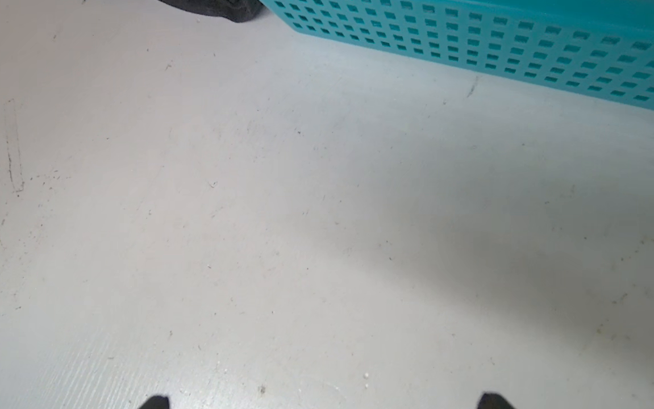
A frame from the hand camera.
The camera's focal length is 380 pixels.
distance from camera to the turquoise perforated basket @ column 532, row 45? The turquoise perforated basket @ column 532, row 45 sits about 17.7 cm away.
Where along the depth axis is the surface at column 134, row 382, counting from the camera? 24.5 cm or so.
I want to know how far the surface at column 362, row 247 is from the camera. That's 23.1 cm.
